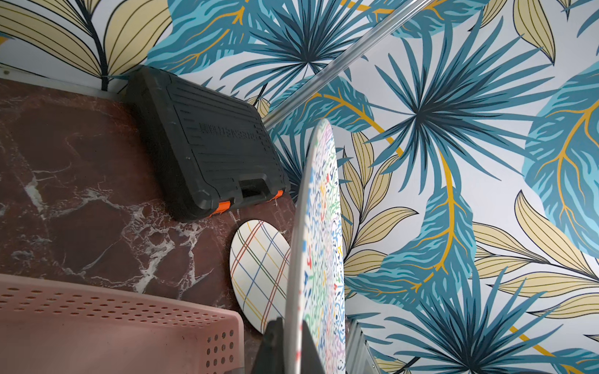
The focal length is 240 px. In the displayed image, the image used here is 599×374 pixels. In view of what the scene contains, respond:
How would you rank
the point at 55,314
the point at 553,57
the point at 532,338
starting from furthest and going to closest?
the point at 532,338 > the point at 553,57 > the point at 55,314

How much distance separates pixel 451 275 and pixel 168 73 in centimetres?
86.7

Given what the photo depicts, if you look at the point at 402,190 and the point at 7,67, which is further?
the point at 402,190

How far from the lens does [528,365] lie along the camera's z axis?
0.68m

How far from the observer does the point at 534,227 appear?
0.65m

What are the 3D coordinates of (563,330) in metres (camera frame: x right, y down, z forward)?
(0.659, 0.339, 0.648)

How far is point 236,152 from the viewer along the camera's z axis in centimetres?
54.9

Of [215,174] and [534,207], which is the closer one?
[215,174]

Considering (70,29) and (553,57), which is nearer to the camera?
(70,29)

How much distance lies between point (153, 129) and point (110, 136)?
6.6cm

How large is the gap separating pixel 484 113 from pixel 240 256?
0.70 meters

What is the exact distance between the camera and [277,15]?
519 millimetres

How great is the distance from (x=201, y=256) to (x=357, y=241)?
540mm

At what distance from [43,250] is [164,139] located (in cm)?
21.5

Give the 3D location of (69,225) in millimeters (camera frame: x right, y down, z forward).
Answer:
(-295, 47, 296)

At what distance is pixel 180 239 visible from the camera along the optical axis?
423 mm

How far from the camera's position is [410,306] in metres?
0.78

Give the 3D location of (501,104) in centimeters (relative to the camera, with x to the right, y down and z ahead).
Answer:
(50.9, -19.5, 65.3)

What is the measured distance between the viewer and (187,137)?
0.43 meters

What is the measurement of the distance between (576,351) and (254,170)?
901 mm

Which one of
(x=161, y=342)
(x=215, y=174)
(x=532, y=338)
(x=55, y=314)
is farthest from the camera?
(x=532, y=338)

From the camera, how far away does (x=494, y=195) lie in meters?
0.67

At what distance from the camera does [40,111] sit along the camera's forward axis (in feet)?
1.06
